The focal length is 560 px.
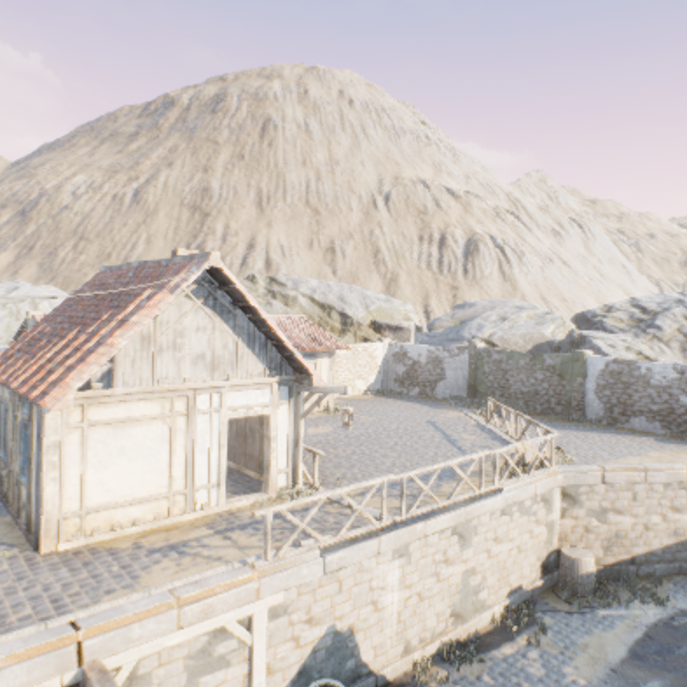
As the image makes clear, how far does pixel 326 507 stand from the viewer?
14.1 metres

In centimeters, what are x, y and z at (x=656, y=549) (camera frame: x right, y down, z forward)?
(996, 651, 1726)

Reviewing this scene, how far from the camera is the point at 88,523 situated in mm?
12218

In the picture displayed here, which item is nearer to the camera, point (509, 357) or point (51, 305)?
point (509, 357)

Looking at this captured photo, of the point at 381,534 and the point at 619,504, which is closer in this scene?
the point at 381,534

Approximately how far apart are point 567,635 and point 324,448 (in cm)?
942

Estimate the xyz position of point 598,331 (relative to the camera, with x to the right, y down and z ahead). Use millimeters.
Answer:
(14911, -747, 31256)

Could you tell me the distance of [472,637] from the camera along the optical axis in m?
14.3

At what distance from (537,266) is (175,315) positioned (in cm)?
5698

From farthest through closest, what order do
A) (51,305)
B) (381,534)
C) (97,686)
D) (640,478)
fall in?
(51,305)
(640,478)
(381,534)
(97,686)

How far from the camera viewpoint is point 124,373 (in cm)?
1234

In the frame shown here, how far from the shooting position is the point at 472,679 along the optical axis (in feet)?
41.7

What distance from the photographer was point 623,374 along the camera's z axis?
929 inches

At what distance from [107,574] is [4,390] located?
644 centimetres

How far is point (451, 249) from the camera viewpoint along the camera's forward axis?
61305 millimetres

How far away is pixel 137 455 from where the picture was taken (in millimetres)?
12720

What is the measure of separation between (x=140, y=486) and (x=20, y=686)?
15.7ft

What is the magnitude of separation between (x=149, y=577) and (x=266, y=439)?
473 centimetres

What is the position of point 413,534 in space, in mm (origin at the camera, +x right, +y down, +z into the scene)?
(1642, 4290, 12876)

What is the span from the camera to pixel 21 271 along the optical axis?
6147 cm

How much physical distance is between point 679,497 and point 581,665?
7107 mm

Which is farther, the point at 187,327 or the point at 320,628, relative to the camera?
the point at 187,327

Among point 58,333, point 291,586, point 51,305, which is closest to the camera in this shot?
point 291,586
